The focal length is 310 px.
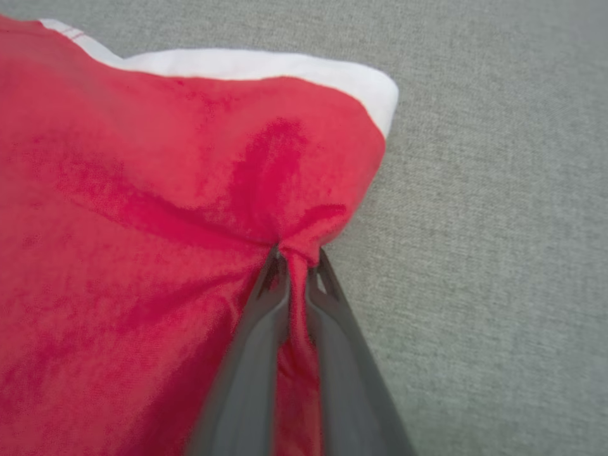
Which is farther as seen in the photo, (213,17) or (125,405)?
(213,17)

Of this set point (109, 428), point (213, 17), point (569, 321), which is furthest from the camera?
point (213, 17)

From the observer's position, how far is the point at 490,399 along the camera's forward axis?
0.101 m

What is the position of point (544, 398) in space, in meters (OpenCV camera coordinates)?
(0.078, 0.055, 0.102)

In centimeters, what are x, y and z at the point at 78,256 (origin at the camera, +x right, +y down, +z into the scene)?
(-7.4, 1.0, 9.7)

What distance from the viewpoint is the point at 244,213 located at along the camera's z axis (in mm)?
101

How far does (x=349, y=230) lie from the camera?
114 millimetres

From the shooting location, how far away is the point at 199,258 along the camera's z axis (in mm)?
101

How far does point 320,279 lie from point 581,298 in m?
0.098

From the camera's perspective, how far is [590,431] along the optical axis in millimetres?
100

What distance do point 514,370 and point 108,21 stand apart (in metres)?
0.221

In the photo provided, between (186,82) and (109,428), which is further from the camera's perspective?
(186,82)

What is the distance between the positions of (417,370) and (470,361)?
0.018 metres

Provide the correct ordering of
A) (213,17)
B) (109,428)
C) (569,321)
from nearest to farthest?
(109,428), (569,321), (213,17)

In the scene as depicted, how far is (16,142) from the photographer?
97 mm

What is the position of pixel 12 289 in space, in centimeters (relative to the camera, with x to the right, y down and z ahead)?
(-9.1, 1.9, 9.0)

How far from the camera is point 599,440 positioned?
0.100 metres

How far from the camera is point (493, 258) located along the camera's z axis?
116mm

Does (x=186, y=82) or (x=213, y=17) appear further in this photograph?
(x=213, y=17)

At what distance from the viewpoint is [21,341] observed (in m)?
0.086

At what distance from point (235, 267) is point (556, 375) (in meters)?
0.111

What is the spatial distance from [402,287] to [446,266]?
0.018 meters

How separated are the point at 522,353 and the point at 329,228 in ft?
0.253
